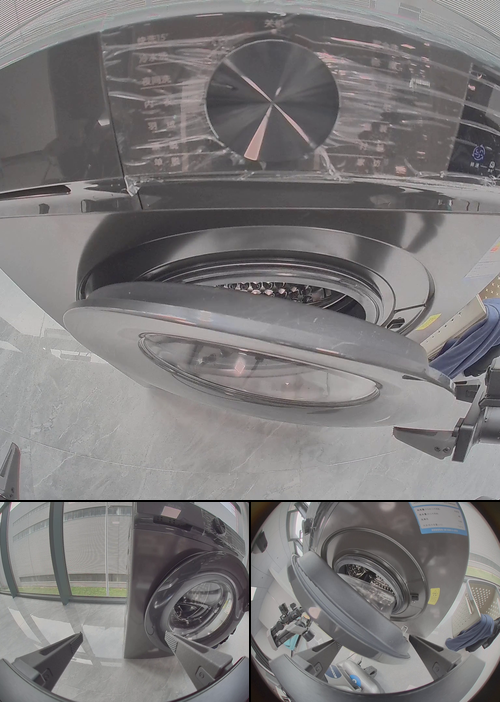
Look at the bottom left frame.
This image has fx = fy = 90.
need distance the glossy floor near column 61, row 622 to the spot at pixel column 55, row 620
[A] 18.5 cm
[B] 9.1 cm
[C] 37.4 cm
[D] 4.5 cm
-> [B]
Find the distance between the glossy floor near column 61, row 622 and the camera.
[A] 78.8 cm
[B] 277.3 cm
[C] 147.9 cm
-> [A]
The spot at pixel column 76, row 548 and the spot at pixel column 116, row 642: distance?
[A] 197.3 cm
[B] 106.0 cm
-> [B]
